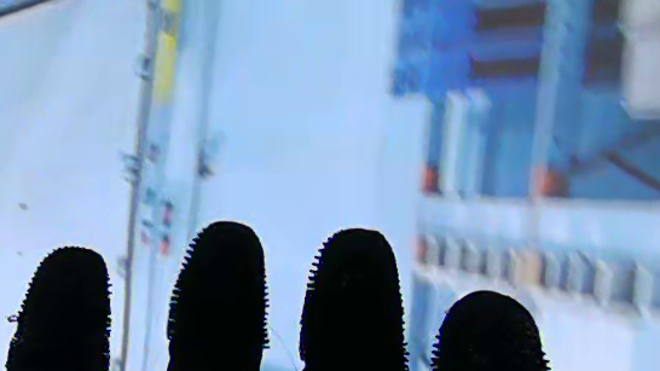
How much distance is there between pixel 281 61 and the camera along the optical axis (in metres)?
0.545

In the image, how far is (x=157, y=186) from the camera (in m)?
0.591

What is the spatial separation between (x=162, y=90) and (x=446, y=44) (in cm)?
25.8

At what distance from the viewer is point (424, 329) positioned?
1.503ft

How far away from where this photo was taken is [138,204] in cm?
60.0

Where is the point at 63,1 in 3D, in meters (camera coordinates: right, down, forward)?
(-0.286, -0.200, 0.687)

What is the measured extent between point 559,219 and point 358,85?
16.6 centimetres

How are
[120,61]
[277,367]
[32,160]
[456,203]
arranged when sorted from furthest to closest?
1. [32,160]
2. [120,61]
3. [277,367]
4. [456,203]

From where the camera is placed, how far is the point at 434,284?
0.460 m

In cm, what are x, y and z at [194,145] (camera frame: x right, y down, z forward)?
(-12.0, -3.6, 57.7)

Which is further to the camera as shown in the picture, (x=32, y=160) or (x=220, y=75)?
(x=32, y=160)

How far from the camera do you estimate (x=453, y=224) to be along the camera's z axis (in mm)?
459

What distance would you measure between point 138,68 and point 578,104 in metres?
0.377

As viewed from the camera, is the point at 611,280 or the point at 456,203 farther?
the point at 456,203

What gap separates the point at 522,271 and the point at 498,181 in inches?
2.25

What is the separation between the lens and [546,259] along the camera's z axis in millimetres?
430

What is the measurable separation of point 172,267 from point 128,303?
2.47 inches

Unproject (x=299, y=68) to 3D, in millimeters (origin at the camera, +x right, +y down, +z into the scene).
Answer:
(-27, -91, 537)

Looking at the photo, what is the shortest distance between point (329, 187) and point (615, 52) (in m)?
0.192

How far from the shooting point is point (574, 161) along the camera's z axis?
43.2 cm

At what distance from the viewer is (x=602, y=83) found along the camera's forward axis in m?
0.434

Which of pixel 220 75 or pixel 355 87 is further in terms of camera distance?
pixel 220 75

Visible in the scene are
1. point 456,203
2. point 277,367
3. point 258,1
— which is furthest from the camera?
point 258,1
